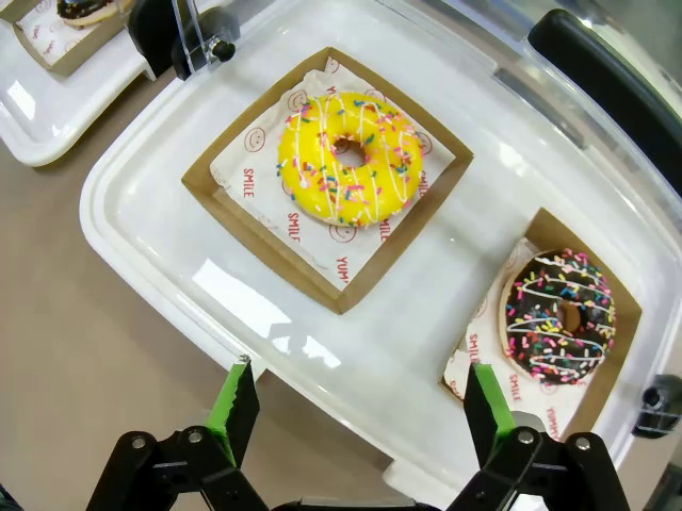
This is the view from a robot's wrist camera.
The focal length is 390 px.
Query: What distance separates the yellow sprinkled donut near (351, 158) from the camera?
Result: 24.9 centimetres.
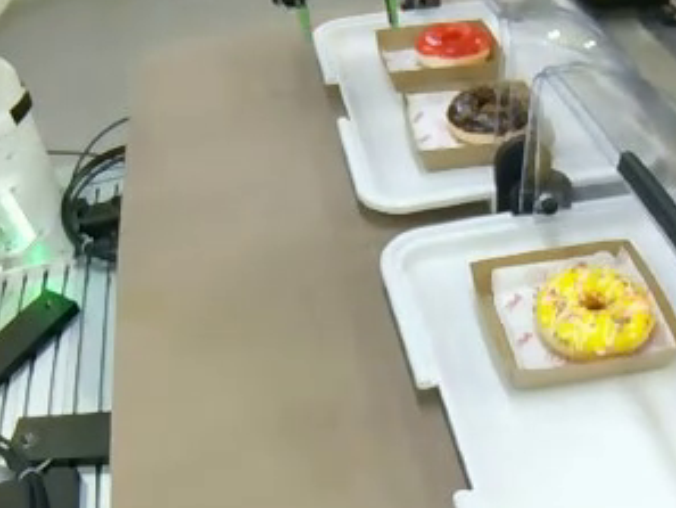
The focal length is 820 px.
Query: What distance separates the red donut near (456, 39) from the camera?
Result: 100.0 centimetres.
